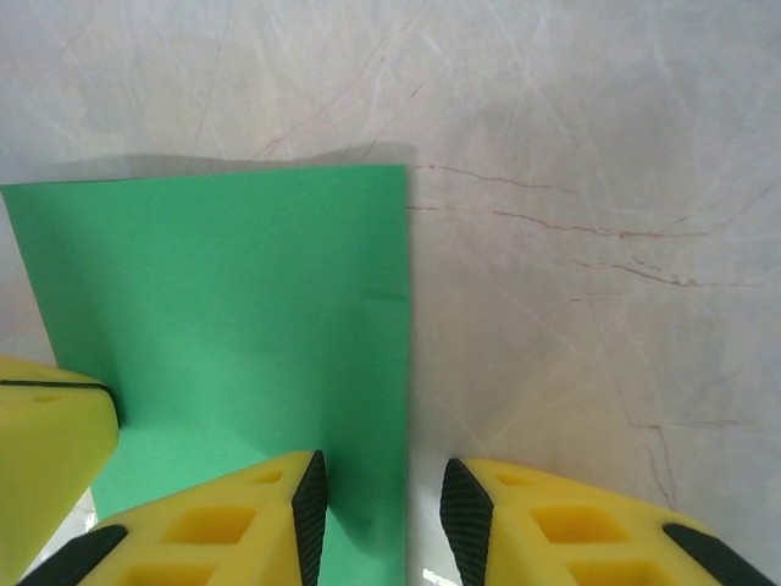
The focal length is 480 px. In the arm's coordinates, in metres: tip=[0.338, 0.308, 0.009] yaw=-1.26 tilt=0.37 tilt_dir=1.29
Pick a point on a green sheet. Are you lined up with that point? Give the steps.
Green sheet: pixel (237, 304)
Going straight down, the gripper lands at: (392, 475)
Offset right in the image ≈ -0.032 m
Offset up in the image ≈ 0.031 m
Image right, in the arm's axes = (cos(yaw), sin(yaw)) = (cos(-1.26), sin(-1.26)) = (0.306, -0.952)
Image up, in the arm's axes = (-sin(yaw), cos(yaw)) = (0.952, 0.306)
Move = offset right × image right + offset up × image up = -0.032 × (0.306, -0.952) + 0.031 × (0.952, 0.306) = (0.020, 0.040) m
Goal = tip + move = (0.338, 0.308) + (0.020, 0.040) = (0.358, 0.348) m
Distance to move = √(0.020² + 0.040²) = 0.045 m
Lined up (within 0.02 m)? 0.045 ≥ 0.02, so no
